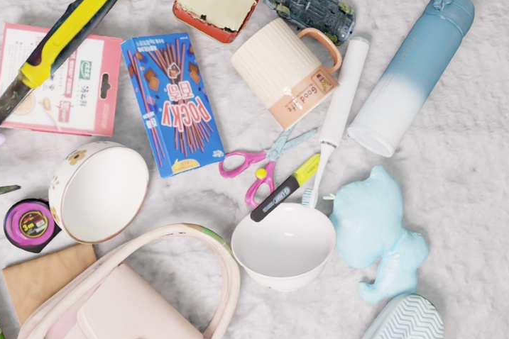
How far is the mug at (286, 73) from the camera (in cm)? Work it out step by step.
Endpoints: (262, 27), (322, 101)
True size ≈ 11.2 cm
Size in the image = √((322 - 262)² + (101 - 27)²) = 95 px
Focal length ≈ 650 px
Depth = focal length × true size / size in the image = 650 × 11.2 / 95 = 76.6 cm
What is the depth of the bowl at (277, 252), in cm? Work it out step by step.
Endpoints: (230, 246), (335, 246)
True size ≈ 12.0 cm
Size in the image = 335 - 230 = 105 px
Depth = focal length × true size / size in the image = 650 × 12.0 / 105 = 74.3 cm
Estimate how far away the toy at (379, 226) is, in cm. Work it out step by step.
Endpoints: (351, 182), (406, 293)
True size ≈ 15.0 cm
Size in the image = √((406 - 351)² + (293 - 182)²) = 124 px
Depth = focal length × true size / size in the image = 650 × 15.0 / 124 = 78.6 cm
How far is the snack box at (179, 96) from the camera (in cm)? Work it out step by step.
Endpoints: (153, 35), (193, 169)
True size ≈ 15.9 cm
Size in the image = √((193 - 153)² + (169 - 35)²) = 140 px
Depth = focal length × true size / size in the image = 650 × 15.9 / 140 = 73.8 cm
